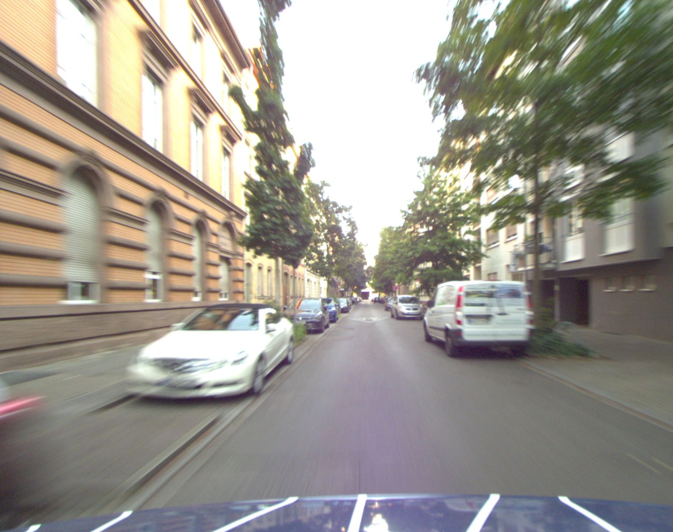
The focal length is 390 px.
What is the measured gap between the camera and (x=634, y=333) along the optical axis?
11376 mm

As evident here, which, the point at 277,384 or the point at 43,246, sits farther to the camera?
the point at 43,246

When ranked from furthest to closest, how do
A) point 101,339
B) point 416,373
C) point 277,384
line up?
point 101,339 > point 416,373 > point 277,384

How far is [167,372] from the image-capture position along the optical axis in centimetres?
552

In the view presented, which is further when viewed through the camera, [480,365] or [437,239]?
[437,239]

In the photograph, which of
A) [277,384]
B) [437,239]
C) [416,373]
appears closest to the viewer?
[277,384]

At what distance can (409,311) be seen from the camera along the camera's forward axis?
78.9 feet

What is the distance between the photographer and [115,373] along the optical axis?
320 inches

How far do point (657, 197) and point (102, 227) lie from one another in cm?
1411

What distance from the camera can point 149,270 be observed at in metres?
12.8

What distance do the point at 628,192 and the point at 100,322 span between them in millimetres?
13819

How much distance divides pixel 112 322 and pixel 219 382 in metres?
6.52

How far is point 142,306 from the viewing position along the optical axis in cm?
1184

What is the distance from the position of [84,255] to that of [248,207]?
4303mm

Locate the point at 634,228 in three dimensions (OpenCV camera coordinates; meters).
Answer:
(8.66, -1.08, 10.91)

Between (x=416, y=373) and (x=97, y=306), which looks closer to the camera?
(x=416, y=373)

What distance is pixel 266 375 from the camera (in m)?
6.66

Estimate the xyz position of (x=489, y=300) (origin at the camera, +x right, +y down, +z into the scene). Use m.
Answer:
(3.52, 0.81, 8.67)

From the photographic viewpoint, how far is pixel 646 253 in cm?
1042

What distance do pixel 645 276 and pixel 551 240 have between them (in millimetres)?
6505

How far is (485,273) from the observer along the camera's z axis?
26.7 metres

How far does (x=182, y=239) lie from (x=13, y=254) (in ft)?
22.5

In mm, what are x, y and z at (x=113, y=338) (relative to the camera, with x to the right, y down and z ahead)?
(-5707, 1922, 10419)
